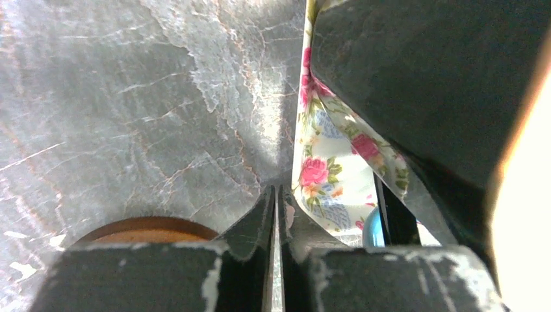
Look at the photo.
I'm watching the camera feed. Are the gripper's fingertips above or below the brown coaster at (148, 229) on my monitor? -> above
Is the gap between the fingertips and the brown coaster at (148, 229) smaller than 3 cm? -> no
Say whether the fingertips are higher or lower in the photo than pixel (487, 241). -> higher
